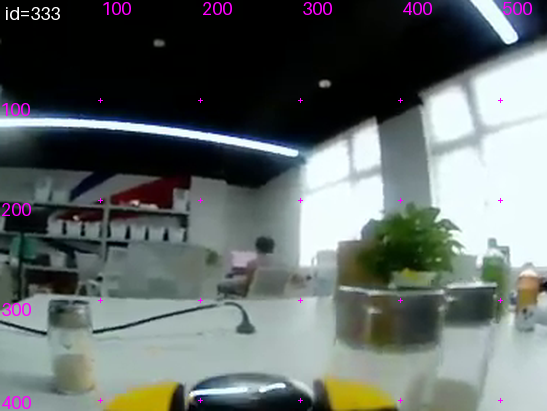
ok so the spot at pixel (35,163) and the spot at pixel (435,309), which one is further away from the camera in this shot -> spot at pixel (35,163)
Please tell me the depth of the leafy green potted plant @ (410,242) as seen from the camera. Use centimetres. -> 93.1
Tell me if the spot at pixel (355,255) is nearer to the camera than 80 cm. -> Nope.
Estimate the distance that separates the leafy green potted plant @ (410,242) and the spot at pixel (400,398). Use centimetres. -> 91.9
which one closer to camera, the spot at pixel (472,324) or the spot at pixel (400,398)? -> spot at pixel (400,398)
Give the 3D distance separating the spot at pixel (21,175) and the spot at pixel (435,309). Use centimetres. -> 604.2
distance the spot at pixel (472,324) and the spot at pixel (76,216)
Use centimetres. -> 555.3
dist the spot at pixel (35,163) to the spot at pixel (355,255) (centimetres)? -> 547.5
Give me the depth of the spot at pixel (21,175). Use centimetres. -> 404.0
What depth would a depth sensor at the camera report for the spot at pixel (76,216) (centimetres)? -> 445.2
